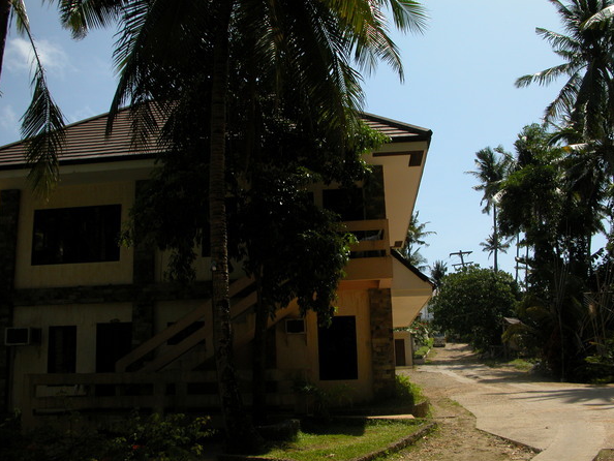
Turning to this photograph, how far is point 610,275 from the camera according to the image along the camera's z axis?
28.5 metres

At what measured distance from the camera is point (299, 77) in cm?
876

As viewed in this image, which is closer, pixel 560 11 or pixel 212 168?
pixel 212 168

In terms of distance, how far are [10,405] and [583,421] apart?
11.8 meters

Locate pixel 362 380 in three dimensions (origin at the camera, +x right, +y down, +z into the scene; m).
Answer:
(1.21, 3.30, 12.60)

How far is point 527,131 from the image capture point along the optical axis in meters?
39.2

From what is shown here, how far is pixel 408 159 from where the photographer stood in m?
13.1

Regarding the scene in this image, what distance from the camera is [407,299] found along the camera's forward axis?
1835 centimetres

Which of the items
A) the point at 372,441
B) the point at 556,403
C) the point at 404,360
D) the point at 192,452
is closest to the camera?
the point at 192,452

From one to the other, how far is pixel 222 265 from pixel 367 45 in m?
3.90

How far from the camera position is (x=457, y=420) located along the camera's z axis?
11.2 m

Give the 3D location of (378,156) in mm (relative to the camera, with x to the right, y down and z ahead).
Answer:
(1580, -1626, 12649)

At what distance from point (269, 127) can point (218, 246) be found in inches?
121

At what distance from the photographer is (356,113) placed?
915cm

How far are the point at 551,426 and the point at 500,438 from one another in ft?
3.62

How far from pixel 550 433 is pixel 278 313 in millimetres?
5533

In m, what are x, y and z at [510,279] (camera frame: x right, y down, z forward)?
(15.98, 3.86, 45.21)

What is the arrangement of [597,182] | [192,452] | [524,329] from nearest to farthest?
[192,452]
[524,329]
[597,182]

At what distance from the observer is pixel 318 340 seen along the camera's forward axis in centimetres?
1292

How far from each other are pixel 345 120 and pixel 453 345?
5927cm

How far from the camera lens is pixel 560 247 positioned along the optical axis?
104 feet

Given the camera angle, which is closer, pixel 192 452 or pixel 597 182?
pixel 192 452

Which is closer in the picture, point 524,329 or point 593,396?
point 593,396
